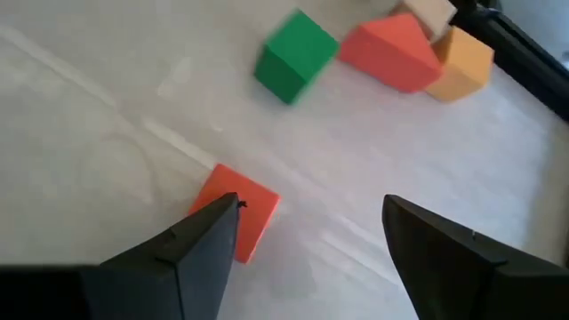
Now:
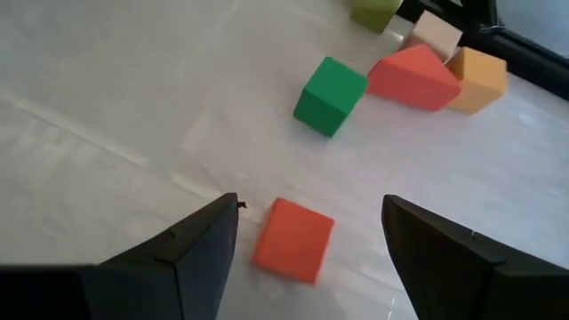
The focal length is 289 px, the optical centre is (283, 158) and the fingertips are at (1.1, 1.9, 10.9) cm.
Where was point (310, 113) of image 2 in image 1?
[271, 74]
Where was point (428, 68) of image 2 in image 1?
[411, 44]
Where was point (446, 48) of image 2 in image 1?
[435, 24]
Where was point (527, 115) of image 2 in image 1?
[503, 112]
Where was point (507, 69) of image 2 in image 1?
[493, 60]
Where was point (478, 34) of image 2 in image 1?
[474, 15]
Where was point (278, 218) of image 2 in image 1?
[216, 185]
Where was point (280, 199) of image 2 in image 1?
[220, 165]
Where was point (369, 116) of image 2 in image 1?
[336, 87]
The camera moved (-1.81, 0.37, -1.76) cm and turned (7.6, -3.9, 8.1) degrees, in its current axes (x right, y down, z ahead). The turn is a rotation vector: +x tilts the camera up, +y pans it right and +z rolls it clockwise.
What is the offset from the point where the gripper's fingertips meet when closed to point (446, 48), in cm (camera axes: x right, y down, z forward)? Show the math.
Match in image 1: (435, 24)
Lens distortion: small, but the shift is too small to rely on once the turn is undone
Estimated depth: about 19.3 cm
Right of the camera = (x - centre x) * depth / focal length = (446 - 283) * 19.3 / 289 = 10.9 cm
Down from the camera = (y - centre y) * depth / focal length = (48 - 158) * 19.3 / 289 = -7.3 cm
Offset = (right, down, depth) - fingertips = (10.9, -7.3, 19.3) - (1.1, 1.9, 10.9) = (9.8, -9.2, 8.4) cm
Would the fingertips close on that exact spot? no
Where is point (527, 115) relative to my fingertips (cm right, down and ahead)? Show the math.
Match in image 1: (503, 112)
Lens distortion: small
With the camera's turn undone = (503, 112) rotated by (-7.6, 3.9, -8.1) degrees = (524, 116)
Disparity in x = 524 - 527 = -3 px, too small to triangulate
Estimated depth: about 23.2 cm
Right of the camera: about 19.9 cm
Down from the camera: about -3.5 cm
Offset = (right, down, depth) - fingertips = (19.9, -3.5, 23.2) - (1.1, 1.9, 10.9) = (18.8, -5.4, 12.3) cm
Would the fingertips close on that exact spot? no
